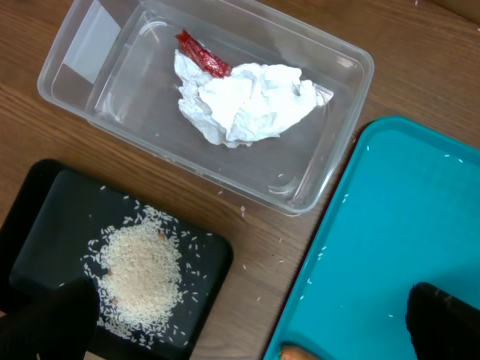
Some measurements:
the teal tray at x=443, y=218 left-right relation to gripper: right
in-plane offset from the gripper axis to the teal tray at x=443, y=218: 24.8 centimeters to the right, 15.8 centimeters down
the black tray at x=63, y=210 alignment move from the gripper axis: 25.0 centimeters to the left, 14.9 centimeters down
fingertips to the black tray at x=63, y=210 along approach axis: 29.1 centimeters
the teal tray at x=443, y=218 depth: 42.3 centimeters
